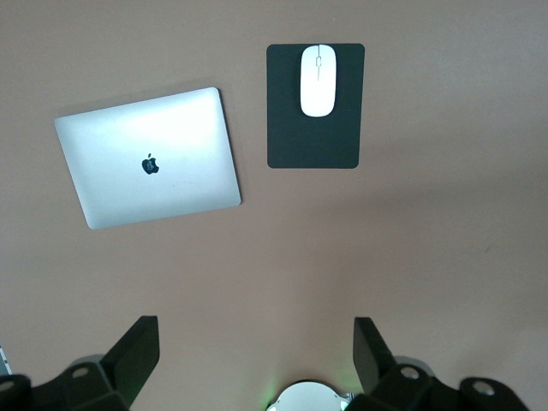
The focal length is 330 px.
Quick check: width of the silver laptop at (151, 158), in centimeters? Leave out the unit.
21.2
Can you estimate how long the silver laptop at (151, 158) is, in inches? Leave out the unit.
12.0
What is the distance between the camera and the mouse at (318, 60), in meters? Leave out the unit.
0.541
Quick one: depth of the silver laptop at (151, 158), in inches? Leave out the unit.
23.8
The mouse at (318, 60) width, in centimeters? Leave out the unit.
5.7
